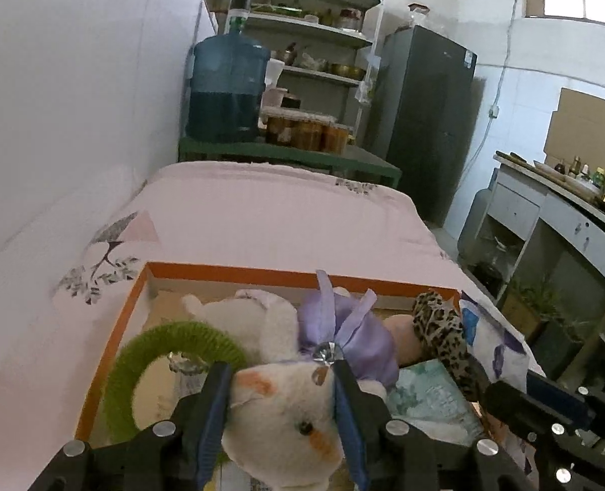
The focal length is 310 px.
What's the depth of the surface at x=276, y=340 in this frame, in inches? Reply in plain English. The camera sees the surface at x=276, y=340 at a depth of 4.9 in.
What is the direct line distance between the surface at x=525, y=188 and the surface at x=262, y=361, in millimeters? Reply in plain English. The surface at x=525, y=188 and the surface at x=262, y=361 sit about 1472 mm from each other.
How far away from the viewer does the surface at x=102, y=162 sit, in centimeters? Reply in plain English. In camera coordinates, the surface at x=102, y=162 has a depth of 35.1 cm.
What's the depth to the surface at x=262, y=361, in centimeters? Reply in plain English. In this image, the depth of the surface at x=262, y=361 is roughly 12.1 cm.
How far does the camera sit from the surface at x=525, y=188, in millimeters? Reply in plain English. Looking through the camera, the surface at x=525, y=188 is about 1123 mm away.
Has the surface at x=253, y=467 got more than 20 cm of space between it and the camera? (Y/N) N
